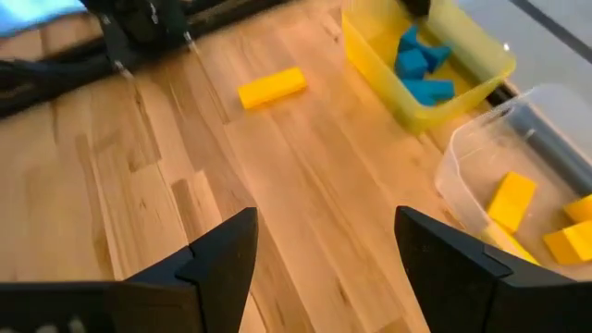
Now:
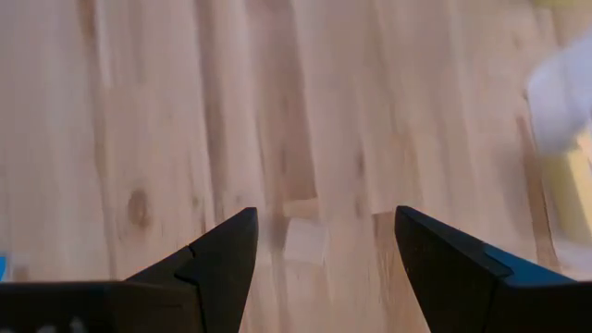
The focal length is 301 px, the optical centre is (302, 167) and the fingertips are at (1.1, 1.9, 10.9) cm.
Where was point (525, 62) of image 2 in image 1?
[426, 172]
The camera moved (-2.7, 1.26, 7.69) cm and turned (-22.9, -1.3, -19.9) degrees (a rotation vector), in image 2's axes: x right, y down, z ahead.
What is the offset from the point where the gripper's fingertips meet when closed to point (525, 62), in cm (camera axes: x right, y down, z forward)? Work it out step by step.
Match in image 1: (426, 172)
Lens distortion: small
Without the rotation = (426, 172) rotated by (22.9, 1.3, 19.9) degrees = (452, 96)
Shift in x = 452 - 525 = -73 px
Pixels from centre = 452 - 302 = 150 px
Depth = (focal length * move right - pixels from centre * move ahead) / shift = (301 * (-2.7) - 150 * 7.69) / (-73) = (-812.7 - 1153.5) / (-73) = -1966.2 / (-73) = 26.9 cm
Right of the camera: about 20.3 cm
Down from the camera: about -9.5 cm
Offset = (right, down, depth) - fingertips = (20.3, -9.5, 26.9) - (1.1, 1.9, 10.9) = (19.2, -11.4, 16.0) cm
Between the fingers? no
